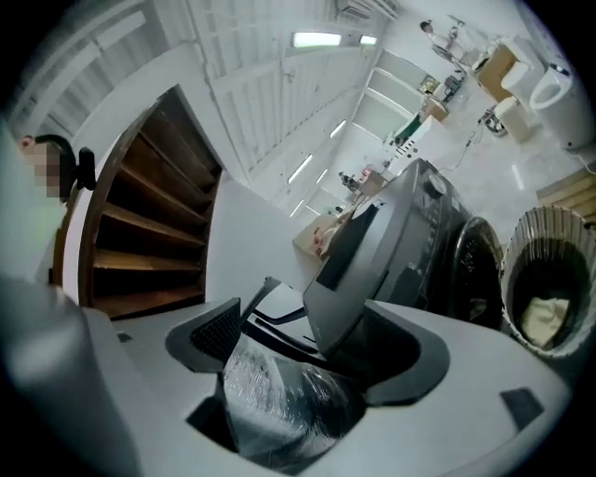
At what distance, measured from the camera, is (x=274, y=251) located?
1.629 metres

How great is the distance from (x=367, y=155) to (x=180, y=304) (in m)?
6.956

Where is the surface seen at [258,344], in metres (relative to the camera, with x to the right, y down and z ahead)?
(-0.186, 0.491, 0.534)

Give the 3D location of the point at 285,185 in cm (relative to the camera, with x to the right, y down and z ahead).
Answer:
(-44.3, -156.3, 428.5)

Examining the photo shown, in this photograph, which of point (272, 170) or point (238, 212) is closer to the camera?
point (238, 212)

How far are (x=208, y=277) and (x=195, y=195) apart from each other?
3.030 ft

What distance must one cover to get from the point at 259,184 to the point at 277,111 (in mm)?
1507

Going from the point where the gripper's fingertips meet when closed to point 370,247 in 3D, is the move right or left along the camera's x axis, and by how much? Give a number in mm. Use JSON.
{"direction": "right", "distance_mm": 200}

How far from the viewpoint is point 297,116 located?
8.279ft

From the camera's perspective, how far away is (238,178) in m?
1.957

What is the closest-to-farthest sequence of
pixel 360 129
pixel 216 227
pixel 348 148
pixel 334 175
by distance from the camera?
1. pixel 216 227
2. pixel 360 129
3. pixel 348 148
4. pixel 334 175

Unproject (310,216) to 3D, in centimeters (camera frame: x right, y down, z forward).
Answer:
(48.9, -84.7, 622.6)

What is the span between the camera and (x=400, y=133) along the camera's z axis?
3.642 metres

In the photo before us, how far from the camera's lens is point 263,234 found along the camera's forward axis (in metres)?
1.657

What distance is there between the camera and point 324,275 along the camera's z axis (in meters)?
0.585

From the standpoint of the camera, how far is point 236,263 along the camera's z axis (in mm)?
1526

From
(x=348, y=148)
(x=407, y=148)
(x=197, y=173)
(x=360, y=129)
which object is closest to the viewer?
(x=197, y=173)

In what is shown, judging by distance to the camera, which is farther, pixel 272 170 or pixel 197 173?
pixel 272 170

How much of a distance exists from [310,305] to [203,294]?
1458mm

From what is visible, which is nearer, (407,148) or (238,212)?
(238,212)

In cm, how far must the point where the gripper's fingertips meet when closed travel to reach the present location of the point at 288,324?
103.3

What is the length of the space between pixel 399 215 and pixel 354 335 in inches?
11.25

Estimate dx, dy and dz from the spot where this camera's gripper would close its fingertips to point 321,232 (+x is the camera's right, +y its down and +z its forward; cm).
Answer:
(18.6, -7.9, 102.3)

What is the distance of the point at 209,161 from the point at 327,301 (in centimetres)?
198.3

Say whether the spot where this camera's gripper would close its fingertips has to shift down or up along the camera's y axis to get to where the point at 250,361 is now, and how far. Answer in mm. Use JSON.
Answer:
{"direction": "down", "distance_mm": 406}

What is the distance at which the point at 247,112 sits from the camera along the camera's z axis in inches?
59.02

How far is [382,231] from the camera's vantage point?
32.5 cm
